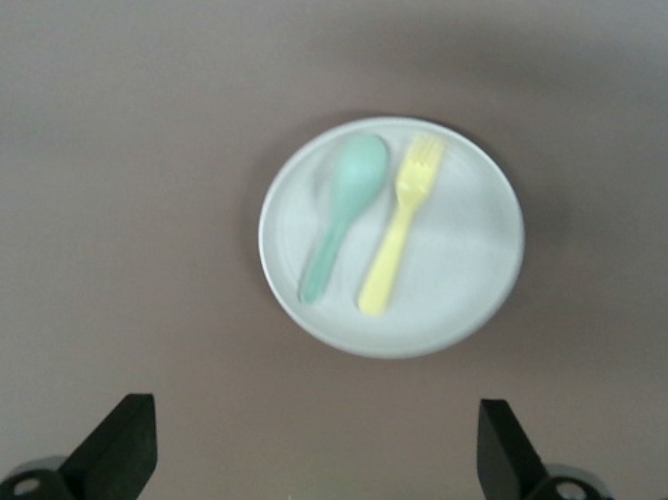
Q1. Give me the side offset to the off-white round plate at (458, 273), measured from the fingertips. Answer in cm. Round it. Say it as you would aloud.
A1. ten centimetres right

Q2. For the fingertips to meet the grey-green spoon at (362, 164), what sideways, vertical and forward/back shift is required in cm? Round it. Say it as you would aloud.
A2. two centimetres right, eight centimetres up, twenty-four centimetres forward

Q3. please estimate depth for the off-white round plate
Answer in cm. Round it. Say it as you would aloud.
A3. forty-five centimetres

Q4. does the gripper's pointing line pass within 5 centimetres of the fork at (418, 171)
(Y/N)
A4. N

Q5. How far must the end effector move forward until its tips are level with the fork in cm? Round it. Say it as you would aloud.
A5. twenty-six centimetres

